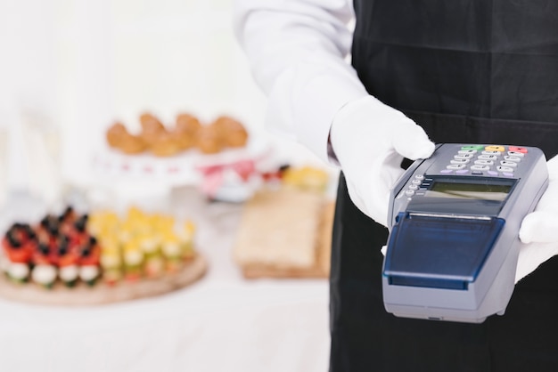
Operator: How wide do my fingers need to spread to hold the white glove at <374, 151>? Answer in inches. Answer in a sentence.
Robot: To grasp the white glove at <374, 151>, the gripper must open about 4.3 in.
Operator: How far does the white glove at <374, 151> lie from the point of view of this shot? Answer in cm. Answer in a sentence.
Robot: From the lens, the white glove at <374, 151> is about 122.1 cm away.
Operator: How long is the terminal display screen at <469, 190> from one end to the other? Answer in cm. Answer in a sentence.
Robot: Judging from the image, the terminal display screen at <469, 190> is about 6.6 cm long.
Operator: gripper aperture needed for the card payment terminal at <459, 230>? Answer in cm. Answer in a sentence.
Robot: A gripper closing on the card payment terminal at <459, 230> needs an opening of about 10.8 cm.
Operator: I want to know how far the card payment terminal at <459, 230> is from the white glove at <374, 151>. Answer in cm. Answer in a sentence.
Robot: Measured in 3D, the distance from the card payment terminal at <459, 230> to the white glove at <374, 151> is 19.6 cm.
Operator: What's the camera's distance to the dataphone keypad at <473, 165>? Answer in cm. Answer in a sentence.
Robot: The range from the camera to the dataphone keypad at <473, 165> is 115.2 cm.
